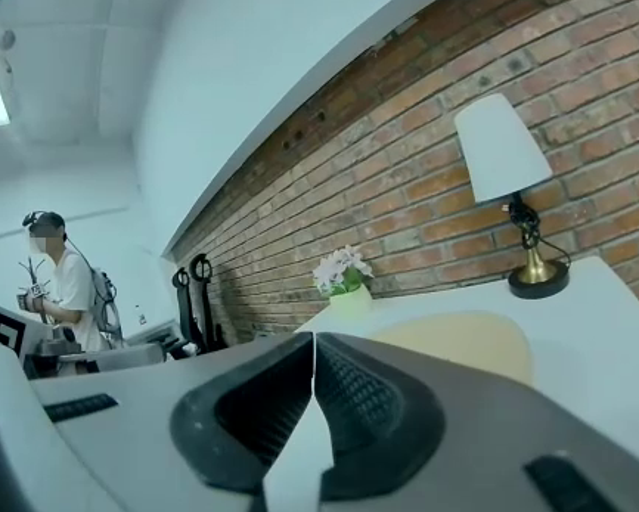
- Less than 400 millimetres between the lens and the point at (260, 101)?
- no
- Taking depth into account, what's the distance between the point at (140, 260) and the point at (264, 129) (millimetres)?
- approximately 2433 millimetres
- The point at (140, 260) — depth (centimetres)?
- approximately 215.4 centimetres
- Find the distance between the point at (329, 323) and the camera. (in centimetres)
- approximately 68.4 centimetres
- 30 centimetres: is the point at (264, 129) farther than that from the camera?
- yes
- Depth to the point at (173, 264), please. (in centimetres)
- approximately 238.1 centimetres
